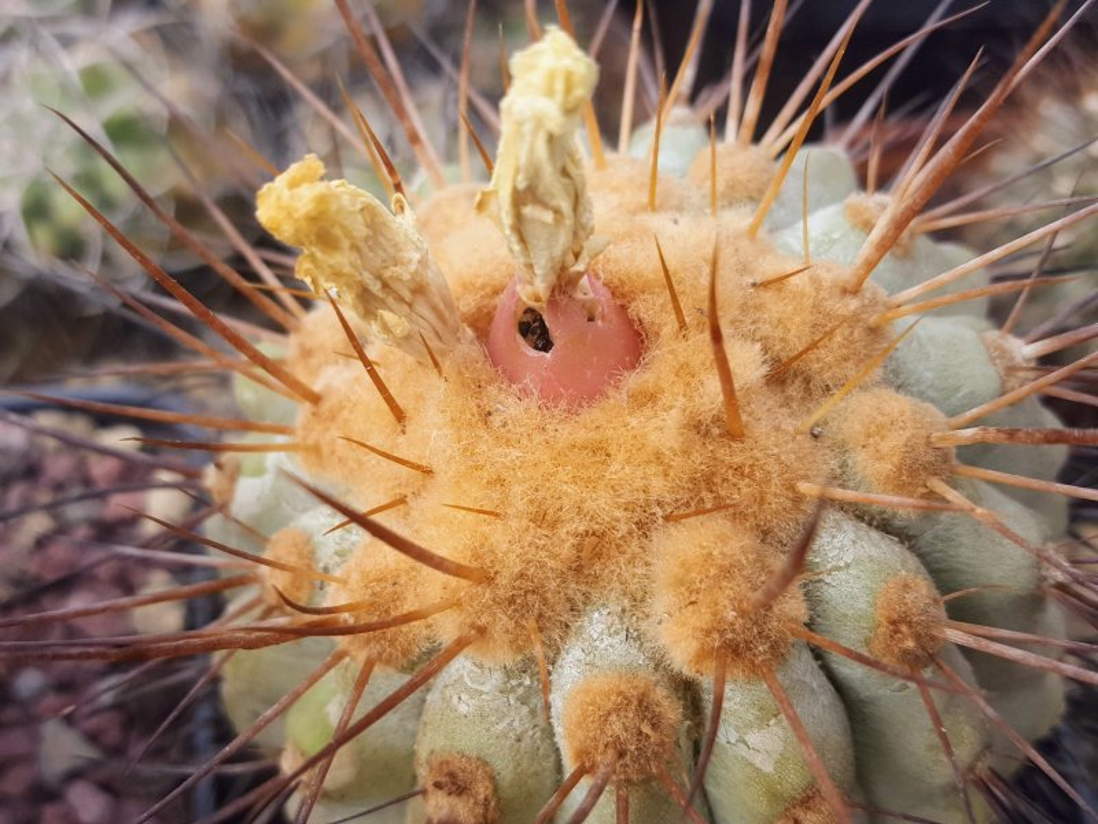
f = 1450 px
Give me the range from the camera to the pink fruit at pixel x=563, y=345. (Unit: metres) Around 0.117 metres.
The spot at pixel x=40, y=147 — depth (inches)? Around 9.9 inches.
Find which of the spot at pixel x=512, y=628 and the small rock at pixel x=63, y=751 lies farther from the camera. The small rock at pixel x=63, y=751.
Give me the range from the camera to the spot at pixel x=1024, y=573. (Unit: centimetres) Around 12.6 centimetres.
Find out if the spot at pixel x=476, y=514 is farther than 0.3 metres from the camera Nope.
